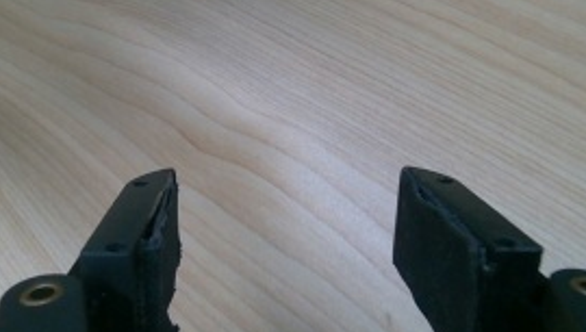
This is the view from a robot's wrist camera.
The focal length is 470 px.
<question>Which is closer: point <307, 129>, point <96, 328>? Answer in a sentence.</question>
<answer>It looks like point <96, 328> is nearer.</answer>
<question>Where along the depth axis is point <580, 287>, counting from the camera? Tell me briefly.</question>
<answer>6.9 centimetres.</answer>
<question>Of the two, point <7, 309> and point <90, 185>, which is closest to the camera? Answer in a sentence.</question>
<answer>I'd say point <7, 309>.</answer>
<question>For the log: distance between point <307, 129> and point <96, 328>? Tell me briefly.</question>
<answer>13.7 centimetres or so.</answer>
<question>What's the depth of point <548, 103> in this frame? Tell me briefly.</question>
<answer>Estimated at 19.5 centimetres.</answer>
